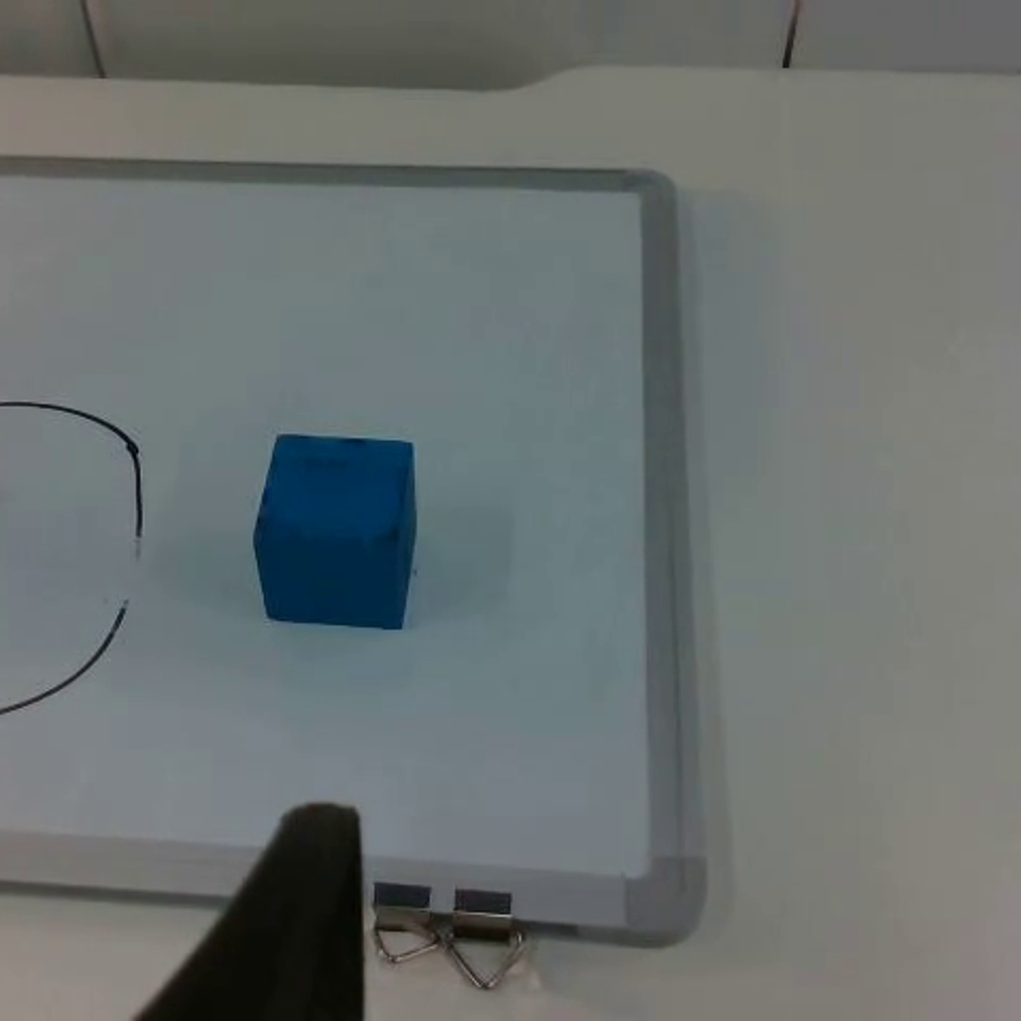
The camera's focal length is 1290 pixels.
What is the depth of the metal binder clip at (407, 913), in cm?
37.8
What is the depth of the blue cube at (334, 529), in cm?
46.5
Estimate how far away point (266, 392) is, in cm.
55.5
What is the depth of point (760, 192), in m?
0.637
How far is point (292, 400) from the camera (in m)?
0.551
